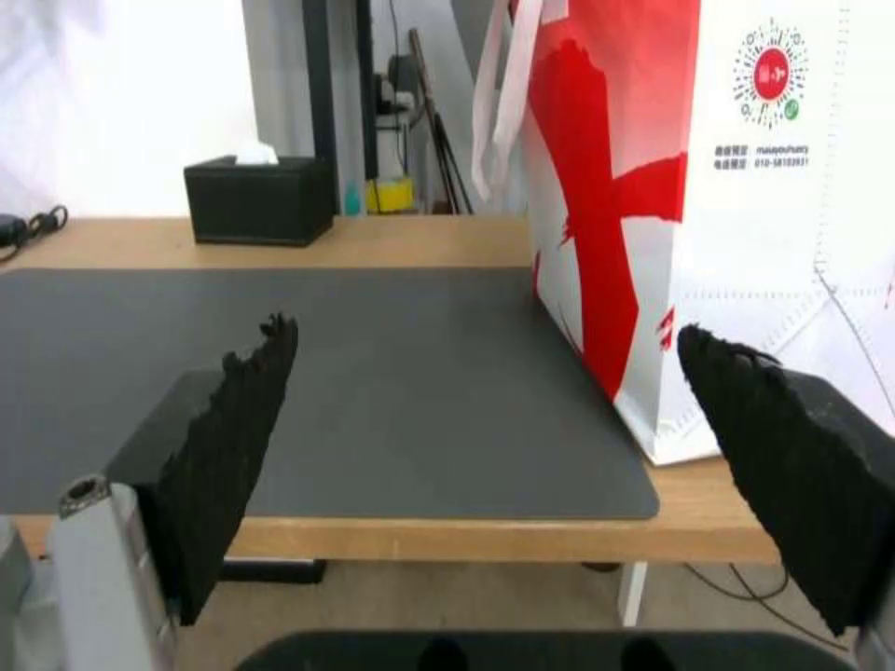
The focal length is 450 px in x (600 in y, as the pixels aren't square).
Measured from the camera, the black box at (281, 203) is 0.714 m away.
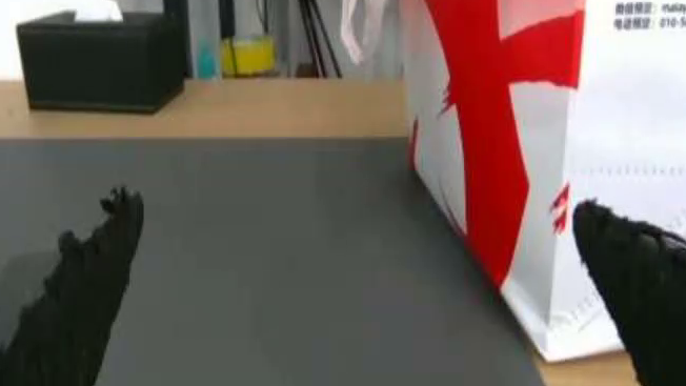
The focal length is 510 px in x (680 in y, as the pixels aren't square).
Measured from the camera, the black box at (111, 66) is 0.718 m away.
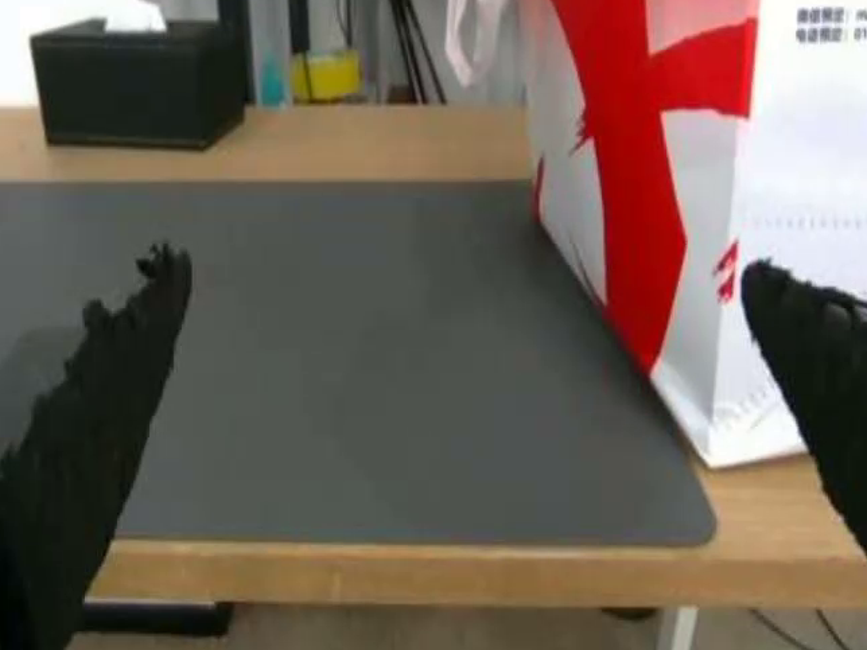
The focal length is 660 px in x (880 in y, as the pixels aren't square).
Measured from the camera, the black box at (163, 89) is 0.716 m away.
